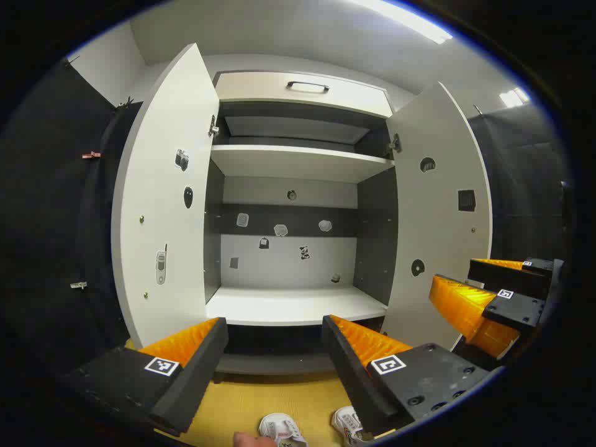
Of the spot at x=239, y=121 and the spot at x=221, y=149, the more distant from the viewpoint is the spot at x=239, y=121.
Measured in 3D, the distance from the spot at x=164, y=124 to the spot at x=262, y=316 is 466 mm.
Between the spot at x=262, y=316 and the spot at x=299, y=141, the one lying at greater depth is the spot at x=299, y=141.
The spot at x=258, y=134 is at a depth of 646 mm.
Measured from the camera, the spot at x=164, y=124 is 179 mm away.
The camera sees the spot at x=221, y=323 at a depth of 131 mm.
